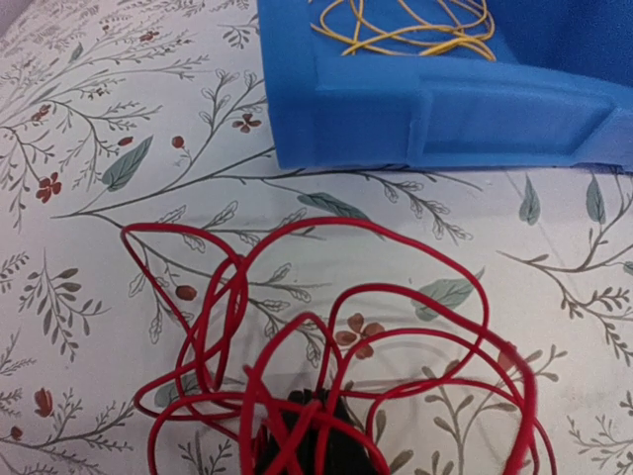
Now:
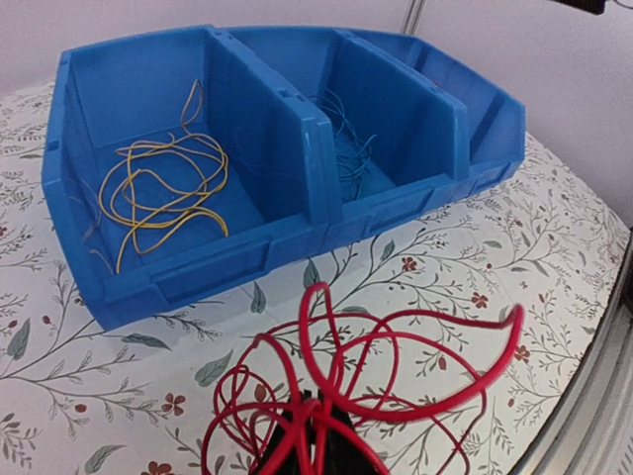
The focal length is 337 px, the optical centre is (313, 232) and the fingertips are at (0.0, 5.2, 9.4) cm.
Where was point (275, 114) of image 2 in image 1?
out of view
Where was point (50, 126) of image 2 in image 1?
out of view
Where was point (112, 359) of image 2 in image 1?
[270, 225]
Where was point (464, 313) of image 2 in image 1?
out of view
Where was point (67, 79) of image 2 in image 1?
out of view
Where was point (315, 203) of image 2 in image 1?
out of view
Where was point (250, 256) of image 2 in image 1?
[570, 121]
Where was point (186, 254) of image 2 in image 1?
[493, 67]
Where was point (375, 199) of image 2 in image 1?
out of view
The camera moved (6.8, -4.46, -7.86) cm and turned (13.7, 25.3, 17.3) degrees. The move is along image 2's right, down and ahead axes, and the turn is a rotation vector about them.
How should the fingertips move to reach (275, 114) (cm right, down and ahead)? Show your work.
In image 1: out of view, so can't triangulate
Estimated depth ≈ 20.5 cm
Right of the camera ≈ -2.4 cm
Down from the camera ≈ -7.5 cm
Offset = (right, down, depth) − fingertips = (-2.4, -7.5, 20.5) − (0.0, 5.2, 9.4) = (-2.4, -12.7, 11.1) cm
Would the fingertips close on that exact spot? no
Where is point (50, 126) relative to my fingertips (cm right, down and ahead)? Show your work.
In image 1: out of view, so can't triangulate
Estimated depth ≈ 14.7 cm
Right of the camera ≈ -15.1 cm
Down from the camera ≈ -6.1 cm
Offset = (right, down, depth) − fingertips = (-15.1, -6.1, 14.7) − (0.0, 5.2, 9.4) = (-15.1, -11.3, 5.3) cm
Would the fingertips close on that exact spot? no
